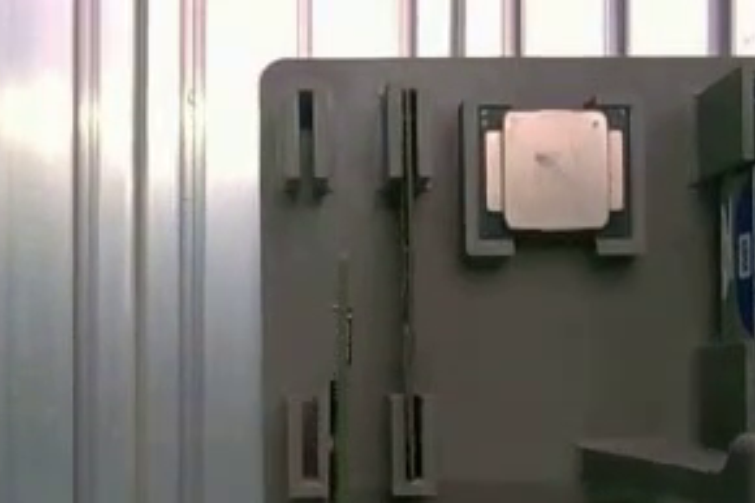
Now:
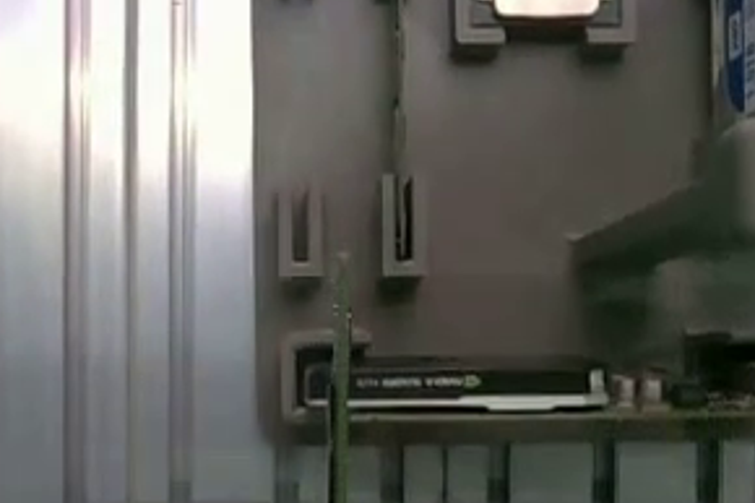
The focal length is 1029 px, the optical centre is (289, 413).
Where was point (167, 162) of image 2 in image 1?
[177, 358]
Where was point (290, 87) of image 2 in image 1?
[299, 293]
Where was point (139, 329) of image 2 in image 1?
out of view
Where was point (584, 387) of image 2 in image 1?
out of view
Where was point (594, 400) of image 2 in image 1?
out of view
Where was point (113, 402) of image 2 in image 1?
out of view
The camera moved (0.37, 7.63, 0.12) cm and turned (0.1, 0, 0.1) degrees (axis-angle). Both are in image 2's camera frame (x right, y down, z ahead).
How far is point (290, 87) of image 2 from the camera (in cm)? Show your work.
In image 1: (299, 293)
Lens distortion: small
Corrected for the turn = (299, 293) rotated by (-0.1, 0, -0.1) degrees = (299, 295)
Parallax in y = 295 - 87 = 208 px
Pixels from centre = 295 - 413 = -118 px
Depth = (focal length * move down - pixels from centre * move ahead) / parallax = (1029 * 7.63 - (-118) * 0.12) / 208 = (7851.27 - (-14.16)) / 208 = 7865.43 / 208 = 37.8 cm
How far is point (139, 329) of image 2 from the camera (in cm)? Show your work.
In image 1: out of view, so can't triangulate
Estimated depth: about 38.2 cm
